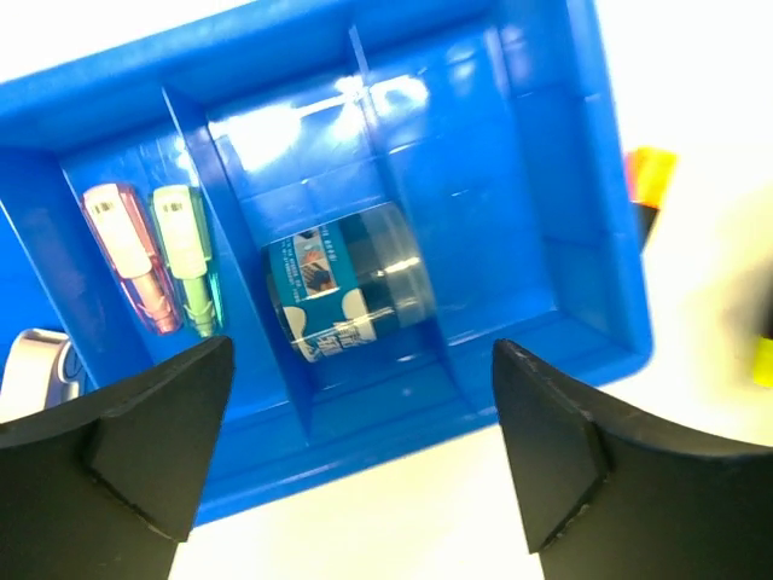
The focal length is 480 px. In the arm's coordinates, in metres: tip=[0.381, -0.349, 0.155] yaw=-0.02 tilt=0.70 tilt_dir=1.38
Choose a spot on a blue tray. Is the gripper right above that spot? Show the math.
Blue tray: at (307, 111)
Where the gripper would land: (346, 302)
Offset right in the image ≈ -0.015 m
Offset up in the image ≈ 0.092 m
Image right, in the arm's axes = (cos(yaw), sin(yaw)) = (cos(-0.02), sin(-0.02)) = (1.000, -0.020)
Image up, in the arm's axes = (-sin(yaw), cos(yaw)) = (0.020, 1.000)
Move = offset right · image right + offset up · image up = -0.015 · (1.000, -0.020) + 0.092 · (0.020, 1.000) = (-0.013, 0.092) m
Target = tip + move = (0.381, -0.349) + (-0.013, 0.092) = (0.368, -0.257) m
Distance to move = √((-0.013)² + 0.092²) = 0.093 m
Lined up (within 0.02 m)? 0.093 ≥ 0.02, so no
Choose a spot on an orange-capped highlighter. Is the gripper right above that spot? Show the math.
Orange-capped highlighter: at (111, 206)
Where the gripper would land: (346, 302)
Offset right in the image ≈ -0.115 m
Offset up in the image ≈ 0.043 m
Image right, in the arm's axes = (cos(yaw), sin(yaw)) = (cos(-0.02), sin(-0.02)) = (1.000, -0.020)
Image up, in the arm's axes = (-sin(yaw), cos(yaw)) = (0.020, 1.000)
Move = offset right · image right + offset up · image up = -0.115 · (1.000, -0.020) + 0.043 · (0.020, 1.000) = (-0.114, 0.045) m
Target = tip + move = (0.381, -0.349) + (-0.114, 0.045) = (0.267, -0.304) m
Distance to move = √((-0.114)² + 0.045²) = 0.123 m
Lined up (within 0.02 m)? 0.123 ≥ 0.02, so no
